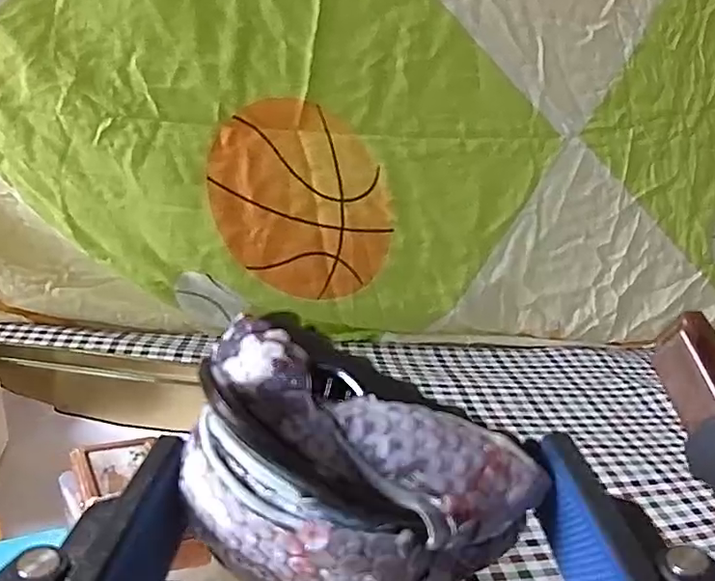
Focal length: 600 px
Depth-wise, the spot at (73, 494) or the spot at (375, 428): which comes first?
spot at (375, 428)
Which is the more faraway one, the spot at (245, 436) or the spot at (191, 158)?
spot at (191, 158)
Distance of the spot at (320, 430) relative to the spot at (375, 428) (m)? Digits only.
0.010
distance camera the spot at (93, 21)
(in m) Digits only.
0.382
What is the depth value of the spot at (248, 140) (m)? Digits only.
0.439
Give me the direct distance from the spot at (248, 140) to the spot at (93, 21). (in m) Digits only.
0.157
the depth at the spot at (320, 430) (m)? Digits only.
0.098
